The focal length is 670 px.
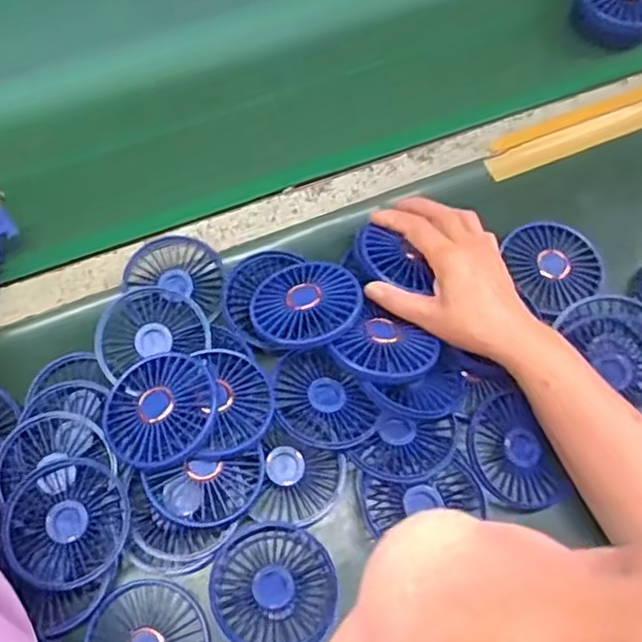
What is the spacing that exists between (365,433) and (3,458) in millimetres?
271

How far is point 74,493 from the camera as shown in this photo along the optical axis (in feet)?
1.541

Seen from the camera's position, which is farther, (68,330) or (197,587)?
(68,330)

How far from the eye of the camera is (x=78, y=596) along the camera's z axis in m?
0.468

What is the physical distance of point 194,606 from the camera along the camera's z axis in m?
0.477

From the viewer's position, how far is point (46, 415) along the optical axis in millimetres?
491

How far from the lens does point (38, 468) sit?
476 mm

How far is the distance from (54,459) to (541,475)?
36.7 centimetres

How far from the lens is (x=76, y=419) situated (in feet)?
1.618

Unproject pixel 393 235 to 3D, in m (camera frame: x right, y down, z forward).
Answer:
(0.057, -0.068, 0.543)

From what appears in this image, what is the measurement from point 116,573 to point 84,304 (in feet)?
0.731

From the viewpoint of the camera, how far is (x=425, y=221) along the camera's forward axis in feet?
1.757

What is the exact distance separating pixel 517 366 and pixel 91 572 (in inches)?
13.15

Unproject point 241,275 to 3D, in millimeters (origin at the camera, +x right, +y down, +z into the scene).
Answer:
(-68, -38, 555)

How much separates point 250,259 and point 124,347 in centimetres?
12.9

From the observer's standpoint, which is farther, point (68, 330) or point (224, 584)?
point (68, 330)

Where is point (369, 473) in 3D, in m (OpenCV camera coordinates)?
(0.035, 0.114, 0.507)

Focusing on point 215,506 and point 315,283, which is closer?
point 215,506

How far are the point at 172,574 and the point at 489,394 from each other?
10.87 inches

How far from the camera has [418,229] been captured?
1.754 feet

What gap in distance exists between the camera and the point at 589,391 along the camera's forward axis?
0.491 metres
